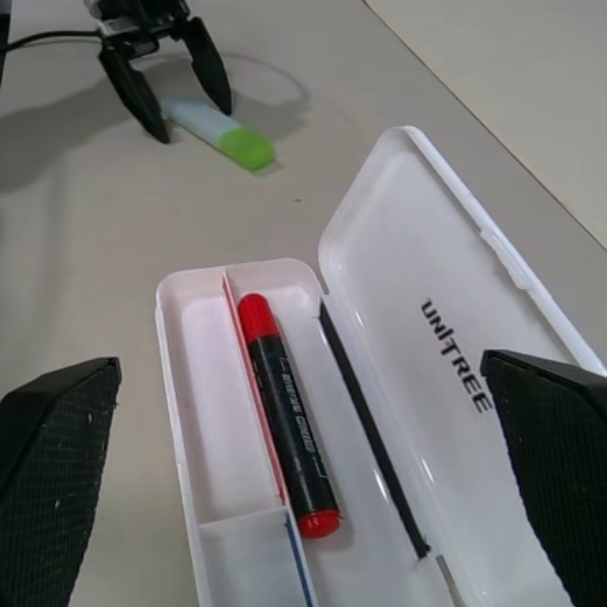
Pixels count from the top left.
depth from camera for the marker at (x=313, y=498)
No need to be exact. Estimated at 8in.
